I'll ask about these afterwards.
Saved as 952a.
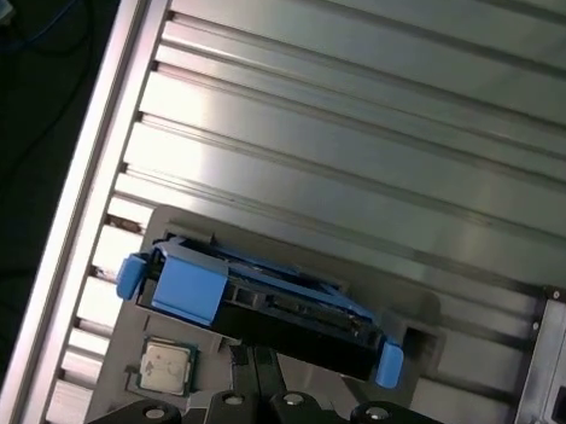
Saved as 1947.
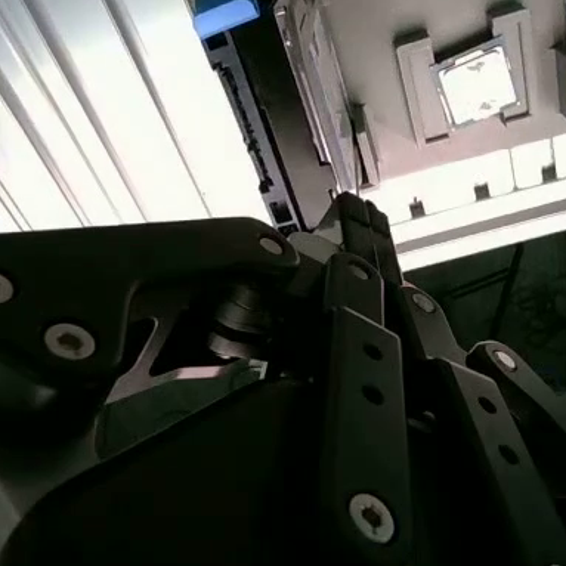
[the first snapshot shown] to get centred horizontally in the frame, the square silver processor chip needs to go right.
